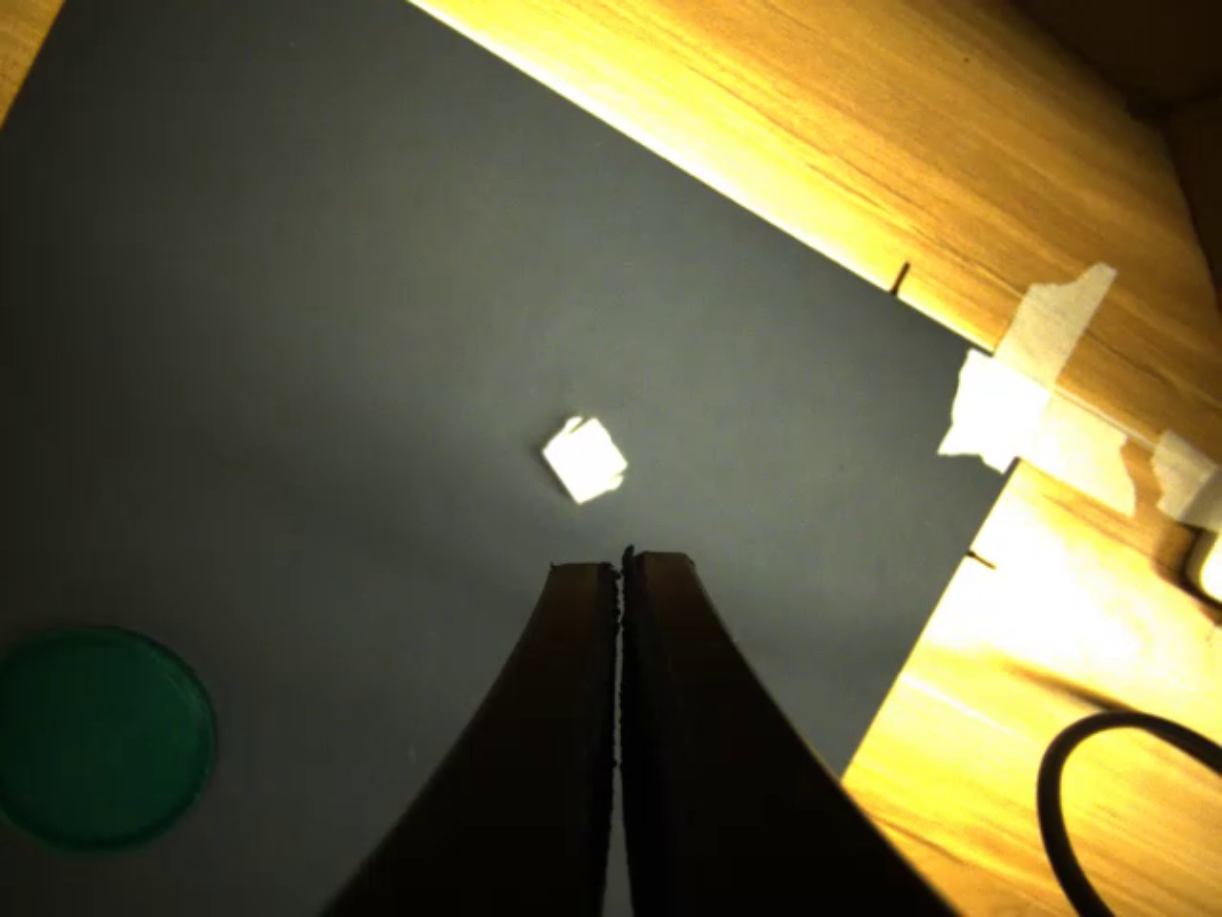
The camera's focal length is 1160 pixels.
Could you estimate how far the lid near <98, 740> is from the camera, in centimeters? approx. 36.8 cm
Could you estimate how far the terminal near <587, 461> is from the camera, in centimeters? approx. 38.1 cm
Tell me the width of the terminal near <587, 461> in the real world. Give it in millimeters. approx. 23 mm
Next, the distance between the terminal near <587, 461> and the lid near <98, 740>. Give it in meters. approx. 0.177 m
